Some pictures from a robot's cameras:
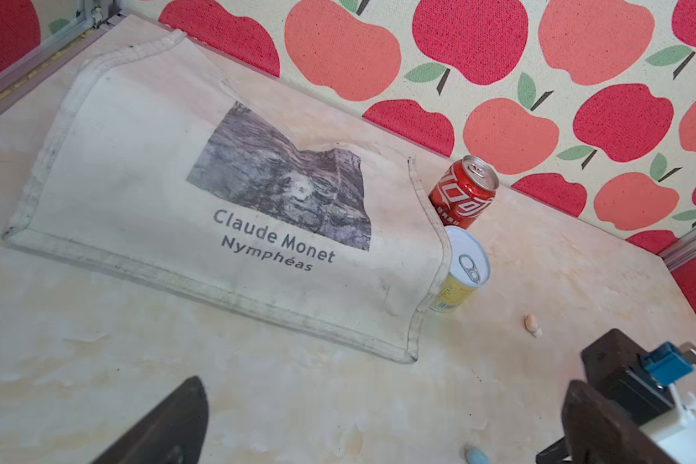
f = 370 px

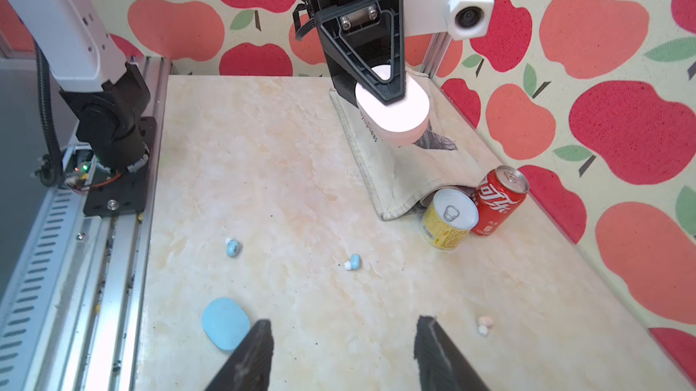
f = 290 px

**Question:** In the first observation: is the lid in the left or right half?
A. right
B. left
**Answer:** A.

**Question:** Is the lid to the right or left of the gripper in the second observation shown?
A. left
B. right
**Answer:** B.

